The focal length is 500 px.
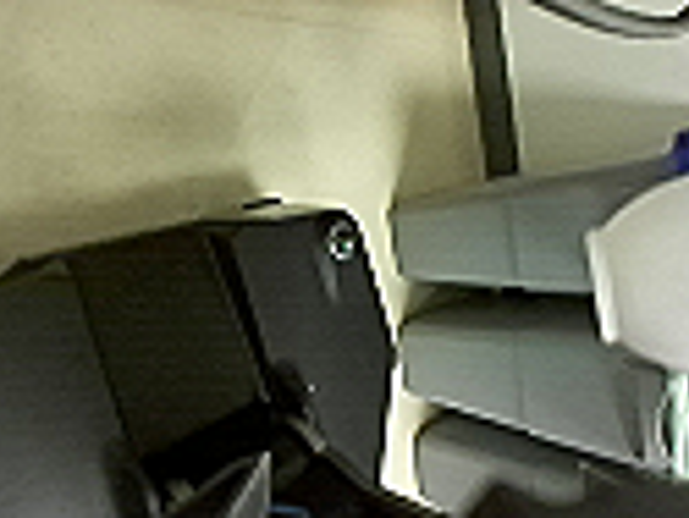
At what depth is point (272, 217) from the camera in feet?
2.31

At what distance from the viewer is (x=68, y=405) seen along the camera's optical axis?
492 millimetres

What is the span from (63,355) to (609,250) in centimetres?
74.7

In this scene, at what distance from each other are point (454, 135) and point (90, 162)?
99.4cm

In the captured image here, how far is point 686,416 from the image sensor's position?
833mm

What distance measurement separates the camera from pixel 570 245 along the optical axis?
922mm

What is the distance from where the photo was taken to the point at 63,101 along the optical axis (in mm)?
769

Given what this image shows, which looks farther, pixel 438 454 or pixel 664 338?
pixel 438 454

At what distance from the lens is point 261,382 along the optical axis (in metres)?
0.65

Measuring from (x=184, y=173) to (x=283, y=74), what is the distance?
1.043ft

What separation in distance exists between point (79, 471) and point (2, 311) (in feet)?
0.57

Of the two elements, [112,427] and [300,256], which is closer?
[112,427]

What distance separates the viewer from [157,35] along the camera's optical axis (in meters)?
0.87

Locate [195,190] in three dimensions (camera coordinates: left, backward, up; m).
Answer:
(0.272, -0.907, 0.126)

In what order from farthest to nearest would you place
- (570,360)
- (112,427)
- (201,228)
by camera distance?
(570,360) > (201,228) > (112,427)

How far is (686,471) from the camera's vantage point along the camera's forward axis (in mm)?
832

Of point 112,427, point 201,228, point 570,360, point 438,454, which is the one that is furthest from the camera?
point 438,454

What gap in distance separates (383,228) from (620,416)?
63.4 cm

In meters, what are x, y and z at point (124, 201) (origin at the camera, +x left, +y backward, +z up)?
(0.366, -0.824, 0.096)

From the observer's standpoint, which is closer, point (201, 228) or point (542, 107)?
point (201, 228)

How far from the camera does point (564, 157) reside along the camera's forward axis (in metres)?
1.36

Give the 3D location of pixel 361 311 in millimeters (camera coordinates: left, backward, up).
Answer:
(-25, -766, -80)

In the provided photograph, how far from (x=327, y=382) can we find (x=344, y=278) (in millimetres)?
154
